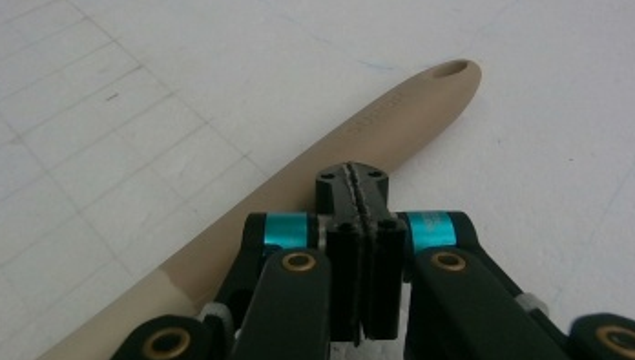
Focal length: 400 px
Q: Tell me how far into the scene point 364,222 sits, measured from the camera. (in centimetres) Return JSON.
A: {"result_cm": 7.5}
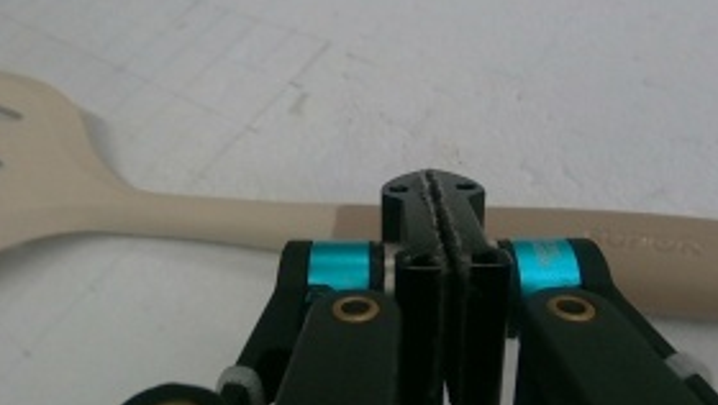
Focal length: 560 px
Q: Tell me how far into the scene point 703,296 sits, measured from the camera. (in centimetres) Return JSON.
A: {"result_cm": 11.4}
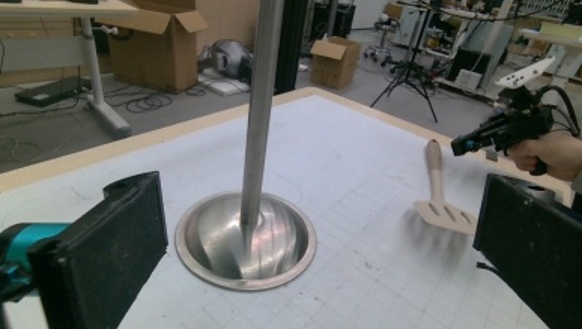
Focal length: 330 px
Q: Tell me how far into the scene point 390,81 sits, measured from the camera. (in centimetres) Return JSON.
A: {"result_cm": 319.6}
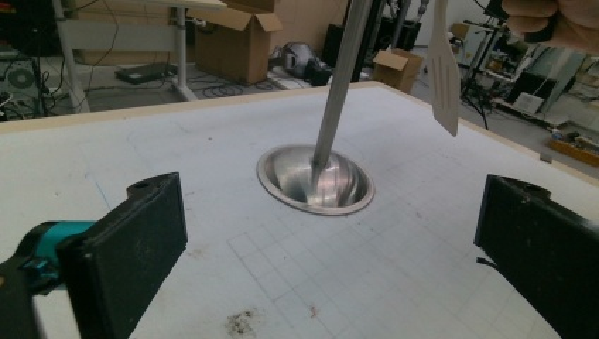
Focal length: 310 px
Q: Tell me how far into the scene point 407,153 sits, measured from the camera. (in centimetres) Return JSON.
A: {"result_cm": 49.6}
